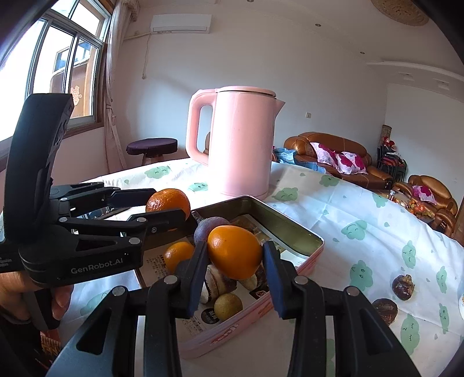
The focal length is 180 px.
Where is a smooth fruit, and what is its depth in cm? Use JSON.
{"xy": [234, 249], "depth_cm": 10.9}
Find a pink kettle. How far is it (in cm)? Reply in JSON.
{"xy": [245, 113], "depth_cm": 29.1}
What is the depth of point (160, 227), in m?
0.130
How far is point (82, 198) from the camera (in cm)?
12.2
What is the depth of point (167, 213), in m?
0.140
